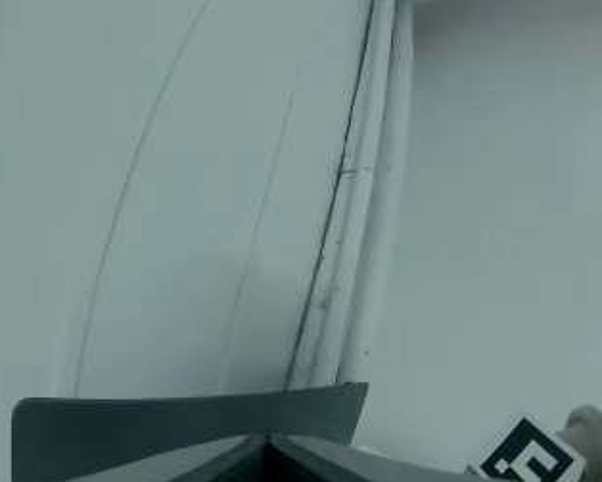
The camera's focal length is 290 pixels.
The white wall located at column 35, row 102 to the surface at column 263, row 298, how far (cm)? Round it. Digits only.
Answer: 52
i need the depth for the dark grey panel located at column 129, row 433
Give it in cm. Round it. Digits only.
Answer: 25
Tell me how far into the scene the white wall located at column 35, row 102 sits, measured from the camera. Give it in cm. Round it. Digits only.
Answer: 27
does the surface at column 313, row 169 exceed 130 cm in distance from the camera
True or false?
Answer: false
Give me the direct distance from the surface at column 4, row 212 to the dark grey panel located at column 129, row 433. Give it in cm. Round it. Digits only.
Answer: 30
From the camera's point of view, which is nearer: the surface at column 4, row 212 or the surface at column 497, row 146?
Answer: surface at column 4, row 212
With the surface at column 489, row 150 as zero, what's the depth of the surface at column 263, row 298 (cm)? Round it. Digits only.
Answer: -45
